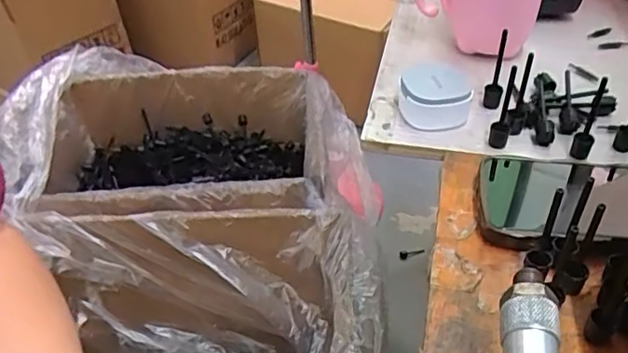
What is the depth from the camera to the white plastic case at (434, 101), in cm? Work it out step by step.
Opposite edges: (397, 96), (473, 96)
Physical span across the line of sight: about 6.0 cm
Span in pixels = 473 - 397 = 76 px
Focal length: about 570 px
Depth = focal length * physical span / span in pixels = 570 * 6.0 / 76 = 45.0 cm
